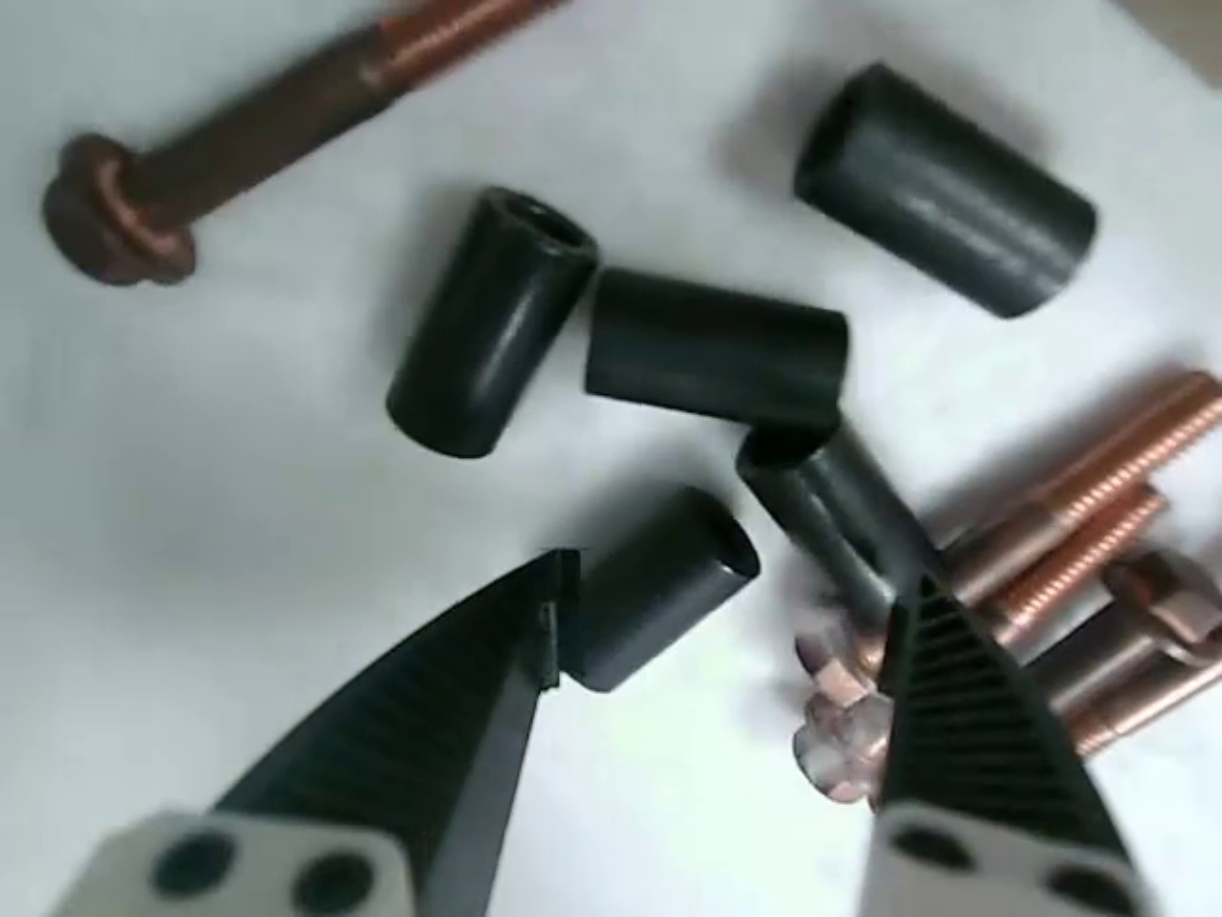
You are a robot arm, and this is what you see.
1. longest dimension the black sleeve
Looks like 34 mm.
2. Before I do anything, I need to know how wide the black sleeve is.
I'd estimate 18 mm.
